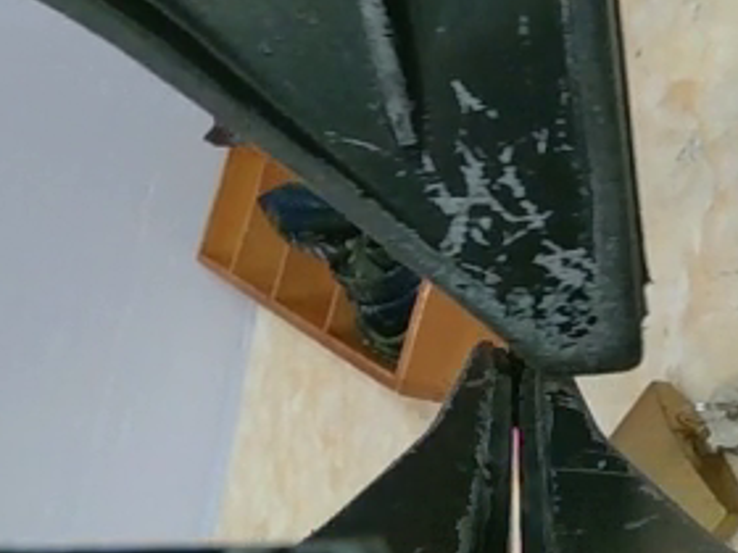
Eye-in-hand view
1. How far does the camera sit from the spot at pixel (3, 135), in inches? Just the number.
27.3
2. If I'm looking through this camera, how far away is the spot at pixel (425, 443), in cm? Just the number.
10.7
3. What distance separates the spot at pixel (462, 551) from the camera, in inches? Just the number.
3.1
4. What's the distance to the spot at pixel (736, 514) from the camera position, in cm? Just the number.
29.9
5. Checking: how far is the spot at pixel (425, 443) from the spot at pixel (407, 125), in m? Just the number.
0.034
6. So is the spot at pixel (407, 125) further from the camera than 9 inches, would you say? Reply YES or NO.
NO
